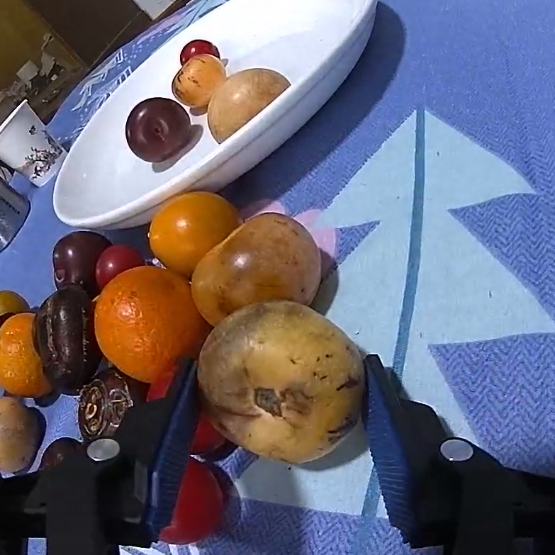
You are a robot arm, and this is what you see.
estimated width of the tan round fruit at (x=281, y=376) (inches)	1.7
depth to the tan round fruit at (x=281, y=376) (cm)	9.8
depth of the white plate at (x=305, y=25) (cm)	27.7
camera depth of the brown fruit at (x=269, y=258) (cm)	13.0
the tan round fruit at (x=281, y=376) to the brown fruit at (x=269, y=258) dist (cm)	4.2
